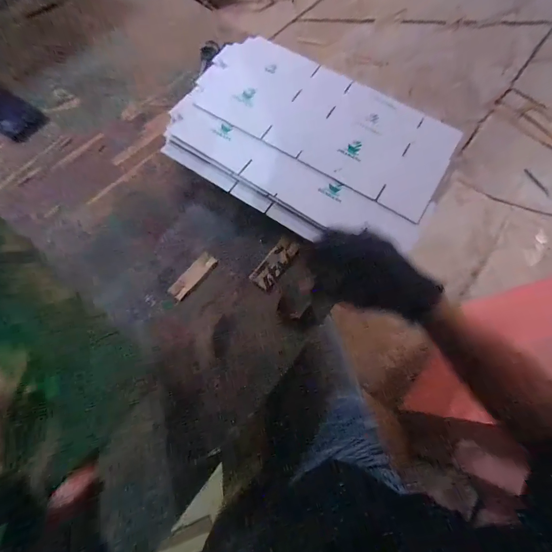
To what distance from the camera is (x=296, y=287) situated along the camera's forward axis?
19.40 inches

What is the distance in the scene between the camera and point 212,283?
1.649 ft

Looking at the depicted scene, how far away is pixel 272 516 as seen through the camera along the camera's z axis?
407 mm

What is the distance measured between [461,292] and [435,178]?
2.470 feet

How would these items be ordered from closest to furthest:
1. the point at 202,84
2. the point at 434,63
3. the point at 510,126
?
the point at 202,84 → the point at 510,126 → the point at 434,63

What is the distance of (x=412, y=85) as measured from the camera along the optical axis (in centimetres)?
158.6

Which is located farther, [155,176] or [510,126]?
[510,126]

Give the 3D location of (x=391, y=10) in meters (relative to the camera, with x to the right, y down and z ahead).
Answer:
(0.637, -1.467, 1.665)

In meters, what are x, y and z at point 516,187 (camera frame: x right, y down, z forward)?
(1.122, -0.410, 1.401)

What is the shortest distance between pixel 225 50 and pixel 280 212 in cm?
37.1

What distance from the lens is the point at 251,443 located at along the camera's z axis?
0.441 meters

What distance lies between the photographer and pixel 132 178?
1.860 feet

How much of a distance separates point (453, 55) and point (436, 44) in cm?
11.4

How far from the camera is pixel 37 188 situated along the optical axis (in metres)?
0.545

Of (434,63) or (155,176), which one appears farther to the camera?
(434,63)

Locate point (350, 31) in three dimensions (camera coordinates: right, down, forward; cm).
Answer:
(41.9, -138.3, 169.9)

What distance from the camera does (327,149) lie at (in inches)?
20.29

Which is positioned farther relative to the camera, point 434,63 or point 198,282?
point 434,63

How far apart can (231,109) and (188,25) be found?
0.403 m

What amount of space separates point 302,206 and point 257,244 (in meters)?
0.103

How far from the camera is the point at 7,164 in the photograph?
55.7cm

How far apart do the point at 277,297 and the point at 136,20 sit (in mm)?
756

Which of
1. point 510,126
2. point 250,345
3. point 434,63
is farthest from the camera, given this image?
point 434,63
